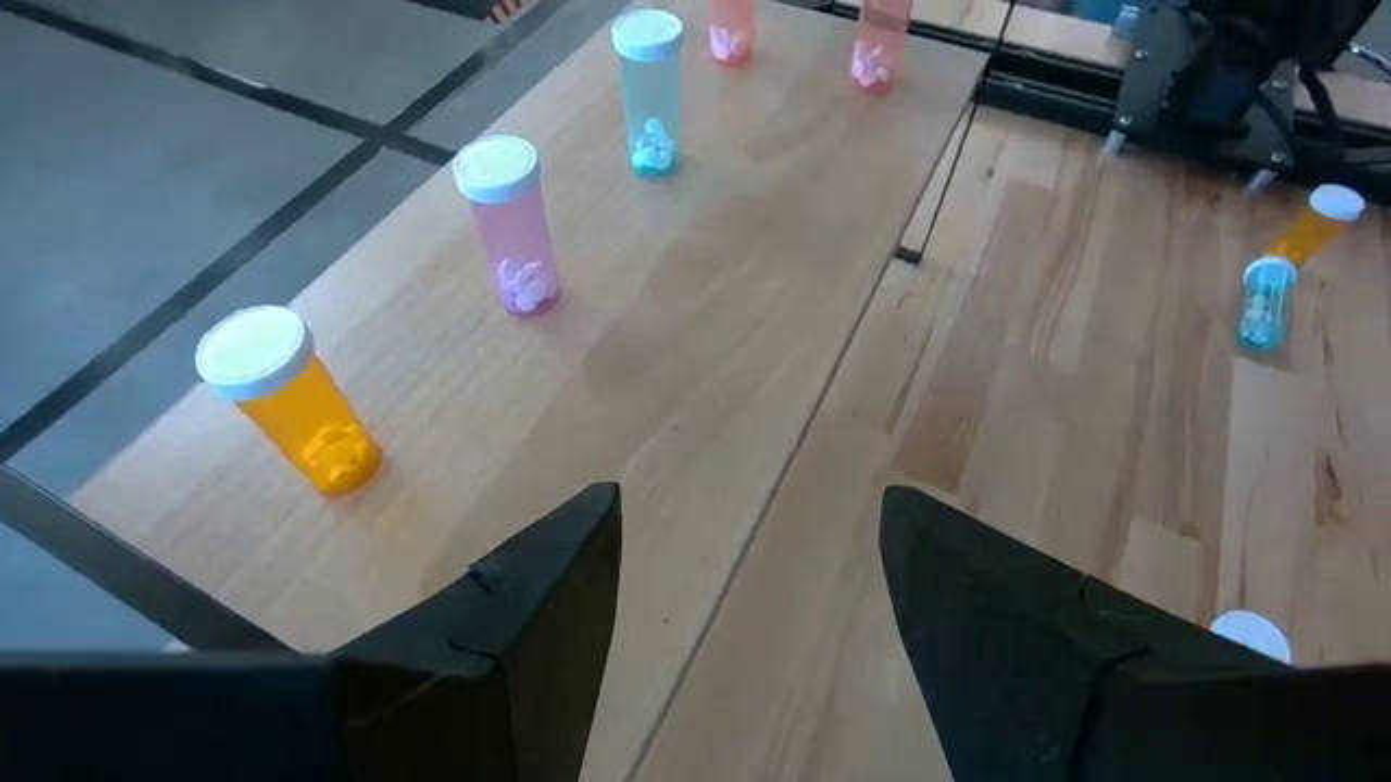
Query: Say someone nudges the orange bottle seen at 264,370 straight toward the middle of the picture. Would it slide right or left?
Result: right
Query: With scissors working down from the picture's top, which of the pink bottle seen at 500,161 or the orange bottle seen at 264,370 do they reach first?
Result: the pink bottle
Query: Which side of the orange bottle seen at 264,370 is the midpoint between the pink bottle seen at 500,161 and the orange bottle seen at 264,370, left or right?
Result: right
